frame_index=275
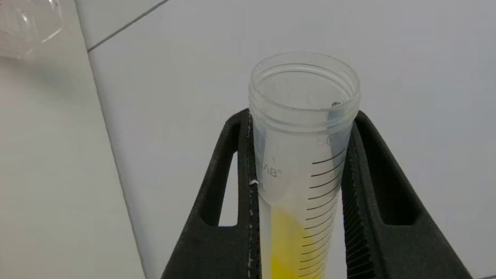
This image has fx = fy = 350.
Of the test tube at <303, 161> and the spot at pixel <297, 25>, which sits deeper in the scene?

spot at pixel <297, 25>

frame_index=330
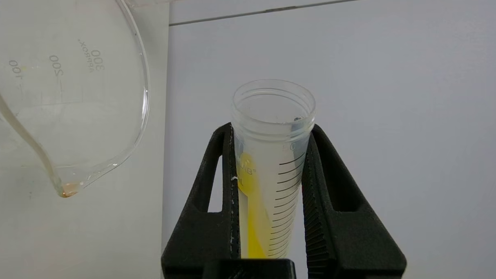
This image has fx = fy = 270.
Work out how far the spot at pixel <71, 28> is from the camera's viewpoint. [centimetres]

22.2

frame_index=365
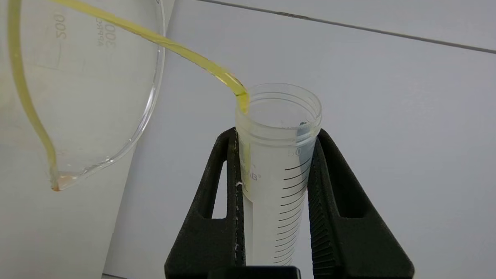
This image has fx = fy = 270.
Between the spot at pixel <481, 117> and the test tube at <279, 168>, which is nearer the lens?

test tube at <279, 168>

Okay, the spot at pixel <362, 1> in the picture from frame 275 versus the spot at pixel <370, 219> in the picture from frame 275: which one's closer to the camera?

spot at pixel <370, 219> in the picture from frame 275

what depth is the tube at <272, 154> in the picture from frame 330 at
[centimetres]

9.0

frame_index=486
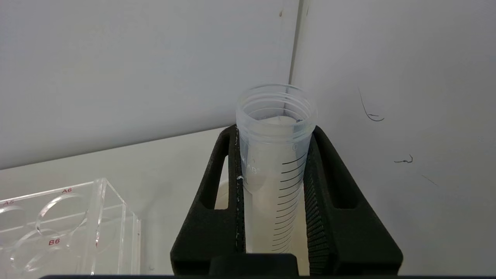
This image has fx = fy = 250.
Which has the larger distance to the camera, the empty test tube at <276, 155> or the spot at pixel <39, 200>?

spot at pixel <39, 200>

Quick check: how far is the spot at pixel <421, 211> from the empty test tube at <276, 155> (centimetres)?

11.5

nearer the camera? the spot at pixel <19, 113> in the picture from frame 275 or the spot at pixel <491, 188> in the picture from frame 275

spot at pixel <491, 188> in the picture from frame 275

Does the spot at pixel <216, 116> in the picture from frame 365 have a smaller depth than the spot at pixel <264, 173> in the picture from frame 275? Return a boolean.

False

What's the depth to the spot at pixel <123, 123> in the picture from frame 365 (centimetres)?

31.4

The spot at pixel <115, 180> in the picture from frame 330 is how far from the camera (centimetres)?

26.4

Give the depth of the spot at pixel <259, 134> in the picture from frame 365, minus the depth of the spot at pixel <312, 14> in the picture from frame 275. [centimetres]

-21.4

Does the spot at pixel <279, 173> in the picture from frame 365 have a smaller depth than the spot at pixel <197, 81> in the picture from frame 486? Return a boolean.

True

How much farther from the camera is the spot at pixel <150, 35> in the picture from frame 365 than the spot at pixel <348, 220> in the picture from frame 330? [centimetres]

25.8

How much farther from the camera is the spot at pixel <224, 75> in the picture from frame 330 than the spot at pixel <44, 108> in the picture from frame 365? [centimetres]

19.3

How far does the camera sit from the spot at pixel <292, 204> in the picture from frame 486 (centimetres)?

13.0

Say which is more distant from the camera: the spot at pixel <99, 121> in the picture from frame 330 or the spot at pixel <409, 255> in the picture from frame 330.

spot at pixel <409, 255> in the picture from frame 330

